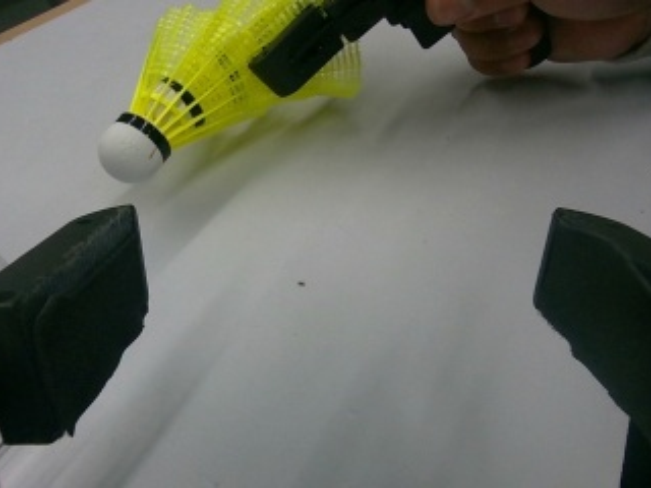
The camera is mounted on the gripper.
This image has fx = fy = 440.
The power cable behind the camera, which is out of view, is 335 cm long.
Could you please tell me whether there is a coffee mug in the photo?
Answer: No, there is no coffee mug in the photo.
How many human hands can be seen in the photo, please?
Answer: There is one human hand in view.
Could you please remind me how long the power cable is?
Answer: The power cable is 335 cm long.
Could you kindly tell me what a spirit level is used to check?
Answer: A spirit level is used to check whether a surface is perfectly horizontal or vertical.
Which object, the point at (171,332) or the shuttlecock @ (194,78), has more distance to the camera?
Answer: The shuttlecock @ (194,78)
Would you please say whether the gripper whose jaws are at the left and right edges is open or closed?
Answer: The gripper is open, with its two jaws well apart.
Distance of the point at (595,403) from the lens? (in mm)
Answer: Around 136 millimeters
